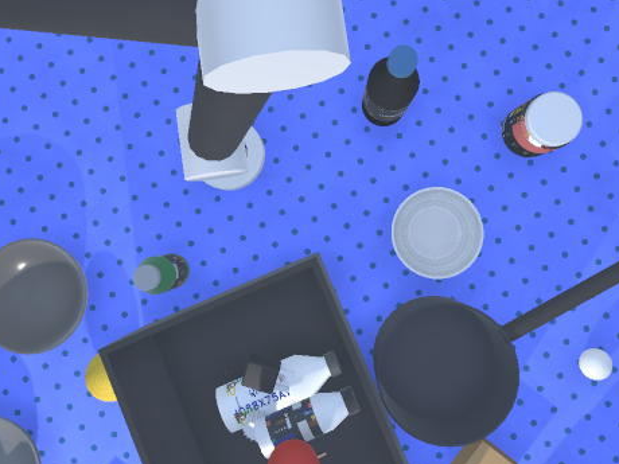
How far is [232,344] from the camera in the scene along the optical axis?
0.854 metres

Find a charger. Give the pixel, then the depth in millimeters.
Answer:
(264, 374), 766 millimeters

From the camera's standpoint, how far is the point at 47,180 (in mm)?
865

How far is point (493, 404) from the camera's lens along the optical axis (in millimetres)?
799

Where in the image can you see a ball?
(595, 363)

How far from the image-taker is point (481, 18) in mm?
845

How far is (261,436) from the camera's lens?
0.730 metres

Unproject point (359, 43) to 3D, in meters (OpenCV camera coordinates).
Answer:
(0.071, -0.263, 0.850)

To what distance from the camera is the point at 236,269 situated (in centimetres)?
85.7

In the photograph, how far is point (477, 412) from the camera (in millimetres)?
819

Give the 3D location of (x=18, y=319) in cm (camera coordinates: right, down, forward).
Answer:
(-39.4, 11.7, 85.3)

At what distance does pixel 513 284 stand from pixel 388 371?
206 millimetres

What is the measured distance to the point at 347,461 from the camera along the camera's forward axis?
33.47 inches

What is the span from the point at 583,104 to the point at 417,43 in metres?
0.241

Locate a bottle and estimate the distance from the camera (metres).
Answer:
(390, 86), 0.674 metres
